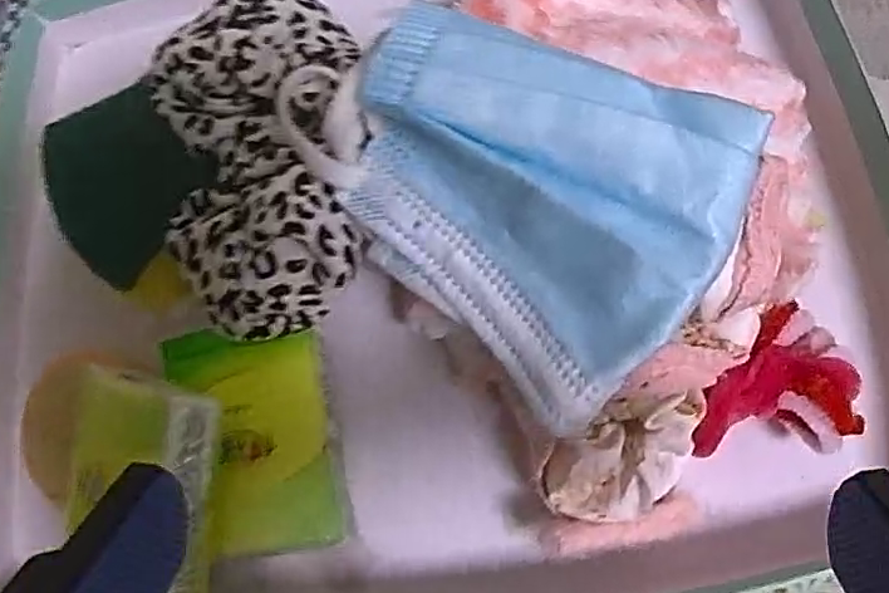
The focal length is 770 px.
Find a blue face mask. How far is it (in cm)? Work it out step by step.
Location: (559, 201)
Endpoints: (482, 340), (576, 54)
Size in pixels = √((576 − 482)² + (340 − 54)²) = 301 px
Actual size ≈ 6.7 cm
Distance = focal length × actual size / size in pixels = 770 × 6.7 / 301 = 17.1 cm
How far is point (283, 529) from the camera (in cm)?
18.4
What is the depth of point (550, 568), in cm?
19.7
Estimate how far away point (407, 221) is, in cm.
18.4
